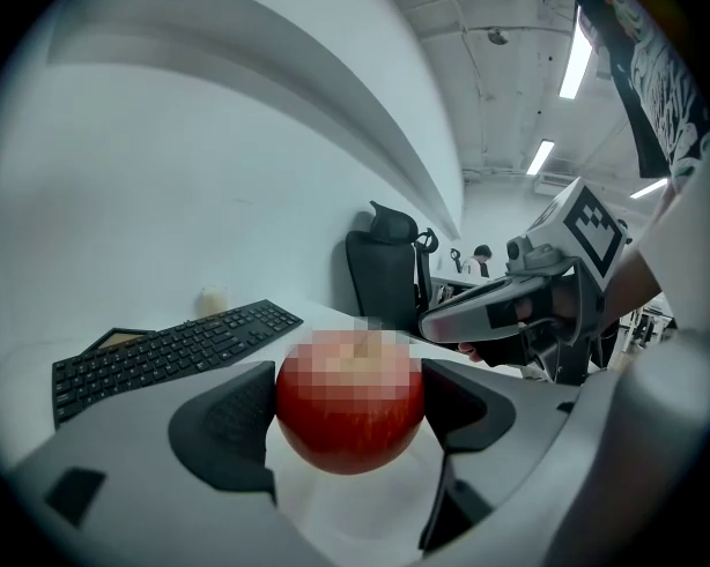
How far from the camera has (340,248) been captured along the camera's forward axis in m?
0.701

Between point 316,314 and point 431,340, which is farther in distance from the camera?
point 316,314

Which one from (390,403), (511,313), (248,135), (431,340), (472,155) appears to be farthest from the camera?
(472,155)

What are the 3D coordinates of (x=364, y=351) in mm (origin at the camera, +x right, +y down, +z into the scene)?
(5, 35, 86)

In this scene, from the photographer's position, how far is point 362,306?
697 mm

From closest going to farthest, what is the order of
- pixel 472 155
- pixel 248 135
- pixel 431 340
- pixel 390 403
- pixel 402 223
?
pixel 390 403 → pixel 431 340 → pixel 248 135 → pixel 402 223 → pixel 472 155

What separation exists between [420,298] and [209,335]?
1.129 metres

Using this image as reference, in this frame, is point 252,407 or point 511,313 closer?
point 252,407

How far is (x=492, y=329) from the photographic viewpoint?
0.357 feet

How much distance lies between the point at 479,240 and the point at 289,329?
14.366 feet

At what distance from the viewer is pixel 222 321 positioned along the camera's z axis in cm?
28.6

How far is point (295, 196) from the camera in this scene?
486 mm

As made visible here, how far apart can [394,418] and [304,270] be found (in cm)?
55.0

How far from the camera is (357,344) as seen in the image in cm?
9.1

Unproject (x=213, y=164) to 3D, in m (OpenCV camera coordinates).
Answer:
(-0.324, -0.272, 0.284)

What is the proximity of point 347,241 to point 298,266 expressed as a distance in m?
0.208

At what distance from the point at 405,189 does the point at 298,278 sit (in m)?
1.025

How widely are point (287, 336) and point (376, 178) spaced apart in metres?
0.851

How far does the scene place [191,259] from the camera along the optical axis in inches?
11.72

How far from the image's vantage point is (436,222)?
2.091 m

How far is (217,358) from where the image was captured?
207mm

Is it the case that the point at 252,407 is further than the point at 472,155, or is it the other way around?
the point at 472,155

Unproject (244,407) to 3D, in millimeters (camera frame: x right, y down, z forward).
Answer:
(-49, 56, 61)
